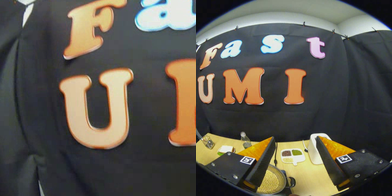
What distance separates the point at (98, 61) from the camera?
It's about 0.644 m away.
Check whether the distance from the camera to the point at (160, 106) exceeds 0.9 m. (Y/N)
N
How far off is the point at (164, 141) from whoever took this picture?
The camera is 0.525 m from the point at (164, 141).
